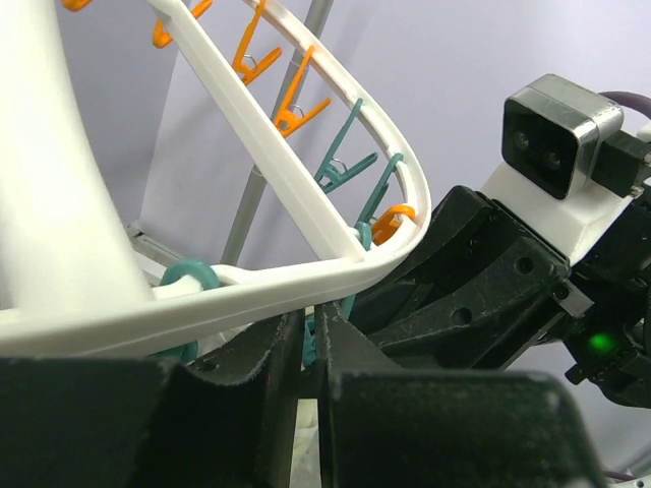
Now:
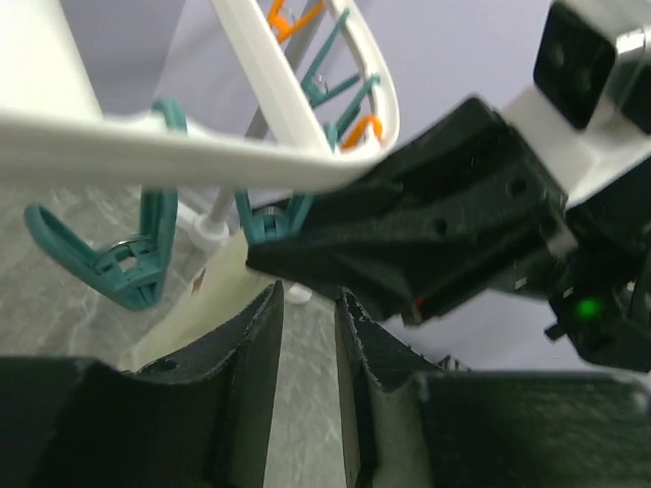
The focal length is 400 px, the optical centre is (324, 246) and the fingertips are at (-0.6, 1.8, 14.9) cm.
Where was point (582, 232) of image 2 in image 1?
[584, 278]
